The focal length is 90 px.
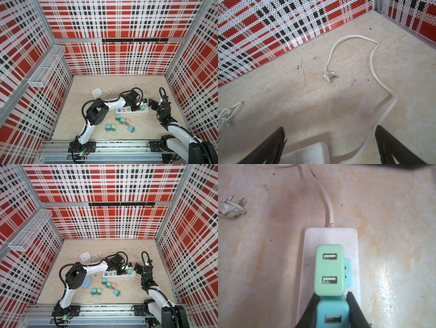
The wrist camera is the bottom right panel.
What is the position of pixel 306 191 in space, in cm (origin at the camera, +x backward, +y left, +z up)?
(-19.4, 4.3, 10.7)

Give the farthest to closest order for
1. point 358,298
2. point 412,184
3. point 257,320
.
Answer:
point 412,184 > point 257,320 > point 358,298

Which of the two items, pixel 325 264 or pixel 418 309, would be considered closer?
pixel 325 264

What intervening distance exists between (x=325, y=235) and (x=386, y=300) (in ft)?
0.421

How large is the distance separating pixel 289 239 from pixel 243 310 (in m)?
0.119

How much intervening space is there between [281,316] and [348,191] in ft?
0.768

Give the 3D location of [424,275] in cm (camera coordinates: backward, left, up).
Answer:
(-13.6, -15.4, -4.3)

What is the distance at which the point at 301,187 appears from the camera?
0.646 ft

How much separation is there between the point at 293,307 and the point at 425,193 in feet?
1.007

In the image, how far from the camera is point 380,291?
5.39 inches

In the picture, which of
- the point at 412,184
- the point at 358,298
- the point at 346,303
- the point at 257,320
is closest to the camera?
the point at 346,303

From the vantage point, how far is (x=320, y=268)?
83 millimetres

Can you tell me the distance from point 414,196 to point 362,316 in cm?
22.9

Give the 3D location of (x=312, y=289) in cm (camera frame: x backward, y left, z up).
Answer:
(-11.8, 1.7, -5.1)

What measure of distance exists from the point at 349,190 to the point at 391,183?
88 mm

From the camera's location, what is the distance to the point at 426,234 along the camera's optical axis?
0.493 ft

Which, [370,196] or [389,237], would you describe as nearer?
[389,237]

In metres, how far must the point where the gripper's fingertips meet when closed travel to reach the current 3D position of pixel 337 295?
0.022

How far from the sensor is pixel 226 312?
0.493ft

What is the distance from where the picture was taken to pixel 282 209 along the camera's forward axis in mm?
188

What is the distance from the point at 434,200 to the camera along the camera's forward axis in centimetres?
16.4

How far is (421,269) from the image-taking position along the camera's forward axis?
0.453 feet

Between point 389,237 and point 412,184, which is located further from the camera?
point 412,184

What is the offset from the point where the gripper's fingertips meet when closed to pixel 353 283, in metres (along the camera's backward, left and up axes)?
(-0.021, -0.028, 0.004)

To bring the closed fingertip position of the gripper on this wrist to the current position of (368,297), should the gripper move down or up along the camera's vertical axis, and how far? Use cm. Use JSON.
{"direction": "down", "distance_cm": 2.3}

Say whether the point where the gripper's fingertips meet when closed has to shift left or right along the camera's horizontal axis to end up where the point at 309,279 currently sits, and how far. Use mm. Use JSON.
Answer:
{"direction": "left", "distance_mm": 28}

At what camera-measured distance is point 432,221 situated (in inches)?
6.08
